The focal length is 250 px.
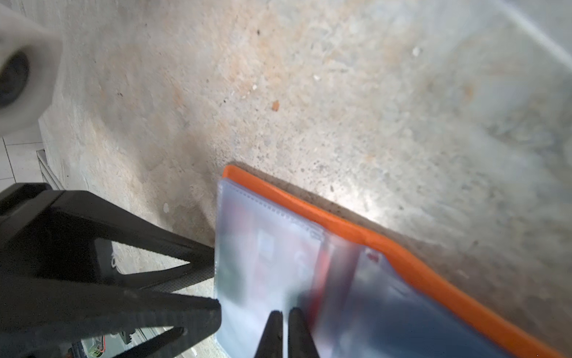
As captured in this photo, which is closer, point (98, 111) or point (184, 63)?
point (184, 63)

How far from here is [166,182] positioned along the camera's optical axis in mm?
161

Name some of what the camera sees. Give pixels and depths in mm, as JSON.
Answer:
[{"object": "red card", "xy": [272, 250], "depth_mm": 102}, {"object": "blue card", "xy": [417, 327], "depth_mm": 71}]

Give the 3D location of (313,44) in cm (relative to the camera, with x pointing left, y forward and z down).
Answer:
(-0.8, 7.8, -3.9)

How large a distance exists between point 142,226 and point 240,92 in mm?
86

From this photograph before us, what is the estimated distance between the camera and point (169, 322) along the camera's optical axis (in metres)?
0.09

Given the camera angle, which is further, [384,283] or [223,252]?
[223,252]

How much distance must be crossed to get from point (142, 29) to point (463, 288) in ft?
0.60

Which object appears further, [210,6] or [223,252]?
[223,252]

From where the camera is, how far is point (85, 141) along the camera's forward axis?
0.25 meters

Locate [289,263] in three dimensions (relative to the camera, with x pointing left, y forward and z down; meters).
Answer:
(-0.001, 0.098, 0.031)

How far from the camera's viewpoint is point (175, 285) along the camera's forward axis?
125 millimetres

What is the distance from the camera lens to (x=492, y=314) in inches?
2.46

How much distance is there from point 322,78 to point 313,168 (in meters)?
0.03

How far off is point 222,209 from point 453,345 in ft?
0.32

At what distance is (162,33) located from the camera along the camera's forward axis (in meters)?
0.13

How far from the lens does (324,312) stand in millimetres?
91

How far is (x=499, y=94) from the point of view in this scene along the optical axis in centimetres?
5.4
